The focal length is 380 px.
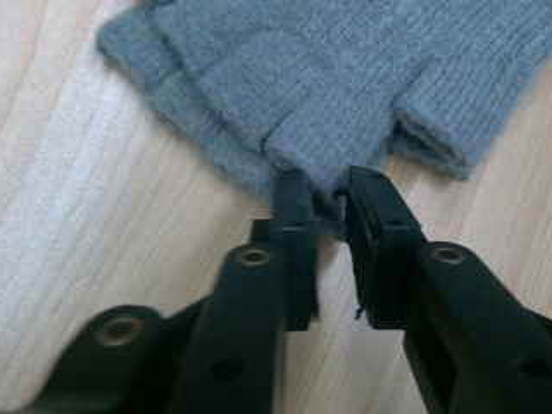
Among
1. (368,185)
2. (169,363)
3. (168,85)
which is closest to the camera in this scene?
(169,363)

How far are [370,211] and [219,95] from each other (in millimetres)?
54

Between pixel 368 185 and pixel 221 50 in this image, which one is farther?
pixel 221 50

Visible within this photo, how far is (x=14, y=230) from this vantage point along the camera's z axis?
10.6cm

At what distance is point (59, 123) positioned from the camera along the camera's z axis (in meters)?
0.111

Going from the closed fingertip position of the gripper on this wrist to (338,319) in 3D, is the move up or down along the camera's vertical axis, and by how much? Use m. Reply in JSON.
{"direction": "down", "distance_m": 0.039}

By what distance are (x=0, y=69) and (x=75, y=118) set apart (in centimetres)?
2.4

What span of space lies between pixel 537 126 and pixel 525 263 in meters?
0.052

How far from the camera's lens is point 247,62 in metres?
0.108

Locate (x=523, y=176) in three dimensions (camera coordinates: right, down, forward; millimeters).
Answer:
(90, -11, 130)

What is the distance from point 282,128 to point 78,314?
0.075 meters

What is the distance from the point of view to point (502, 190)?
128 millimetres

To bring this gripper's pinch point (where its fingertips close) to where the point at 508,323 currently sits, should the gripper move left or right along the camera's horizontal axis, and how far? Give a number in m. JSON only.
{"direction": "right", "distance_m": 0.022}

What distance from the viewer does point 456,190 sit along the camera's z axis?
0.411ft

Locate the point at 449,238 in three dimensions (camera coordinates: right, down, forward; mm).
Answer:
(59, 11, 123)

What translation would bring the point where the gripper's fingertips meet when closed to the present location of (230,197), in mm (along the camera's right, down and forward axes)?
(-26, 2, 8)

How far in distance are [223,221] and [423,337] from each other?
0.065 m

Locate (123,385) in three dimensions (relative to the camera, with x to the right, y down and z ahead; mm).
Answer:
(-20, 24, 51)

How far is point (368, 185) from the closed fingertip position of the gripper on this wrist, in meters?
0.021

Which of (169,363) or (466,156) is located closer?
(169,363)

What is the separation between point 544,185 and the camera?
13.0 cm

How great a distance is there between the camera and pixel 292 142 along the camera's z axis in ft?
0.313

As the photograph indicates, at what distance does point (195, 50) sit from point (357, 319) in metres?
0.094

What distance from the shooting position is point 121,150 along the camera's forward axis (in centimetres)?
11.3

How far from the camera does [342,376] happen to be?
11.2 centimetres

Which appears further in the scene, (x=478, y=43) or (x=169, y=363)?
(x=478, y=43)

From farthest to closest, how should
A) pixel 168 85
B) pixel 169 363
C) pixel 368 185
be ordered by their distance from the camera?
1. pixel 168 85
2. pixel 368 185
3. pixel 169 363
